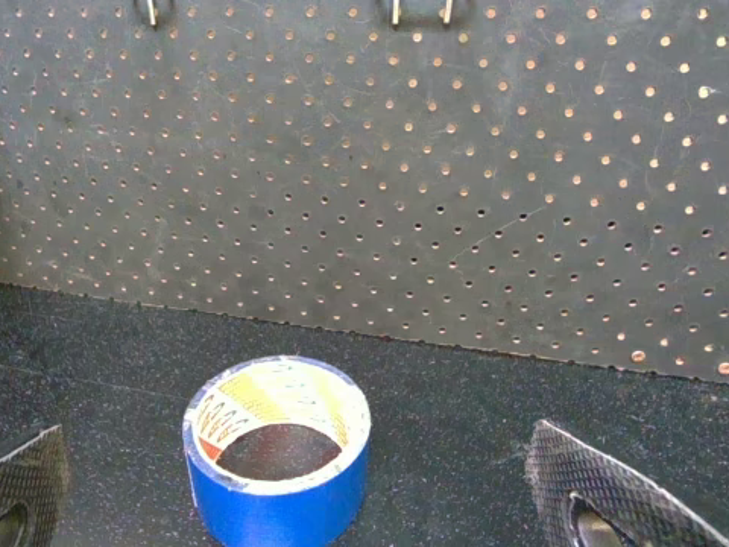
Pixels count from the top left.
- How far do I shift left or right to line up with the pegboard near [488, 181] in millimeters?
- Estimate: 114 millimeters right.
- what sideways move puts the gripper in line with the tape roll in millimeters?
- About 15 millimeters left.
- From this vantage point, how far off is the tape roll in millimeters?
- Estimated at 297 millimeters.
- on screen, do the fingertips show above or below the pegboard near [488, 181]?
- In the image, the fingertips are below the pegboard near [488, 181].
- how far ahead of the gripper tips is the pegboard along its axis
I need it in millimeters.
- About 230 millimeters.
